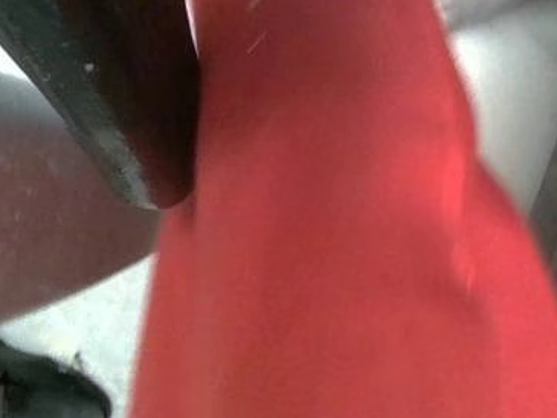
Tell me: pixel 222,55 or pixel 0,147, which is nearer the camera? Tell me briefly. Pretty sure it's pixel 222,55.
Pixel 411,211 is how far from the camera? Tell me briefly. 70 millimetres from the camera.
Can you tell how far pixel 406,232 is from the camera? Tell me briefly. Approximately 69 millimetres.
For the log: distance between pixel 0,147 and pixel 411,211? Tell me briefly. Around 125 millimetres, point to point.
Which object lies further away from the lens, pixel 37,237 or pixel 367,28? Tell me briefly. The farther one is pixel 37,237.
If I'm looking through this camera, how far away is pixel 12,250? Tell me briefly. Roughly 164 millimetres.
